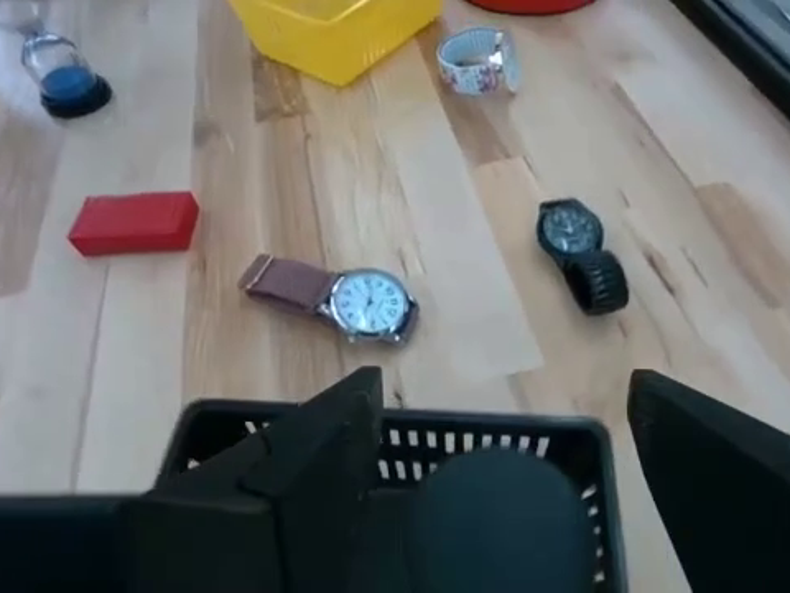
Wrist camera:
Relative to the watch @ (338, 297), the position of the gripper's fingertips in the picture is lower.
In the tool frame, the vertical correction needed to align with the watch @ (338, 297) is 3.7 centimetres down.
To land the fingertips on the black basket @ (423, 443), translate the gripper 2.3 centimetres to the left, 6.6 centimetres down and 7.3 centimetres forward.
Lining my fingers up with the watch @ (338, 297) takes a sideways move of 7.0 centimetres to the left.
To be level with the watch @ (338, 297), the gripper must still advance 15.3 centimetres.
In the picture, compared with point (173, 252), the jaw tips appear lower.
